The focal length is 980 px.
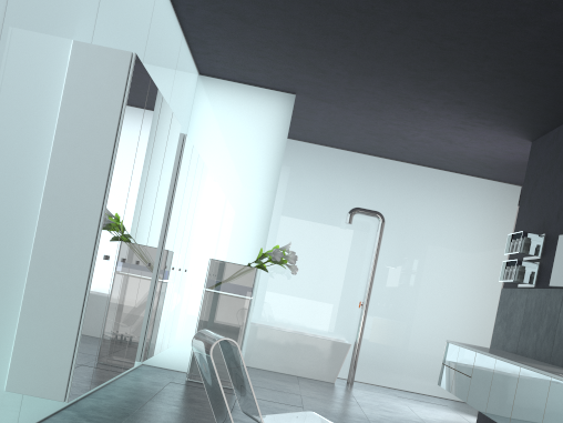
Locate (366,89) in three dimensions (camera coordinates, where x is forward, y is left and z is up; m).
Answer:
(11.68, -1.00, 1.42)

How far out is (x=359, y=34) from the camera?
9.41 meters

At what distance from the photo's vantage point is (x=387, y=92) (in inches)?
458

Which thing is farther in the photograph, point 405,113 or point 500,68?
point 405,113

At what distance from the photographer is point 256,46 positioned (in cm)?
1071

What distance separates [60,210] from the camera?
20.3 ft

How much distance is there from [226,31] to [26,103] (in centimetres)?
508

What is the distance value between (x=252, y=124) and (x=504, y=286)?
3855 mm

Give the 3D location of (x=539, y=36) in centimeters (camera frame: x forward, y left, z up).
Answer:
(827, -215, 145)

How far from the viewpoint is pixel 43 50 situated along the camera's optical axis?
224 inches

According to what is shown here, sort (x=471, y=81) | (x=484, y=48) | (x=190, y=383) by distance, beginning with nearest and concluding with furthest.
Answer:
(x=484, y=48), (x=471, y=81), (x=190, y=383)

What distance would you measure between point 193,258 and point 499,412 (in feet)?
17.5

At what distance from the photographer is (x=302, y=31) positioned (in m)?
9.74

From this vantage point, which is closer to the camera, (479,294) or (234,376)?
(234,376)

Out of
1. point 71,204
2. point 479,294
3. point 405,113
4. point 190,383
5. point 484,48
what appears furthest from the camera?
point 479,294

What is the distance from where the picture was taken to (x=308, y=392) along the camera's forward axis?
1306 centimetres

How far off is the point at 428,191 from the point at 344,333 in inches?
109

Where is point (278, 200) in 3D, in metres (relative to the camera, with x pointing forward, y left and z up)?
(16.55, 0.04, 0.18)

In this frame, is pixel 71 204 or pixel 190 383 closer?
pixel 71 204

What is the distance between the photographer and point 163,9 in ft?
30.6

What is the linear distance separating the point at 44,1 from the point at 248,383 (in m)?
3.23

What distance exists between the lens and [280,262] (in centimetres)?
1180

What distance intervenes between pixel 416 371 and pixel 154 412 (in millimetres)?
8349
